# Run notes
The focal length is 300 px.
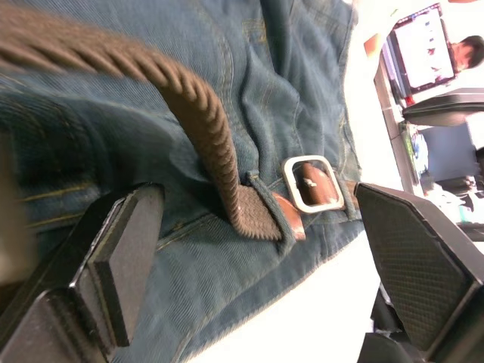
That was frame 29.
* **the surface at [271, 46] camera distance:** 0.246 m
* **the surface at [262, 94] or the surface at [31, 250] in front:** the surface at [31, 250]
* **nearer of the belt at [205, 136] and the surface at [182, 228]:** the belt at [205, 136]
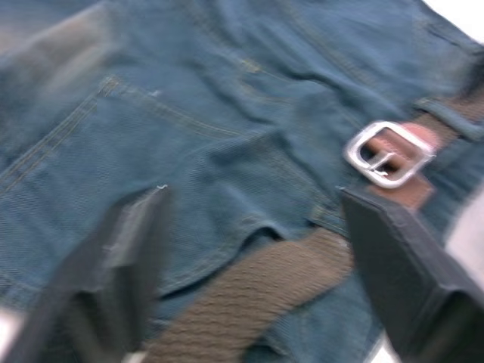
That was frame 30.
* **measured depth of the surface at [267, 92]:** 0.235 m
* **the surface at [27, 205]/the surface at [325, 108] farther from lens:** the surface at [325, 108]
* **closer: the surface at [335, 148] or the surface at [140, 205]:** the surface at [140, 205]
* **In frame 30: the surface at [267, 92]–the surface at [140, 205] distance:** 0.183 m
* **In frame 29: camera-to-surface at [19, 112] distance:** 0.080 m
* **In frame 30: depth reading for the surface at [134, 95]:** 0.218 m
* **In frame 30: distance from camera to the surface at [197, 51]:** 0.248 m
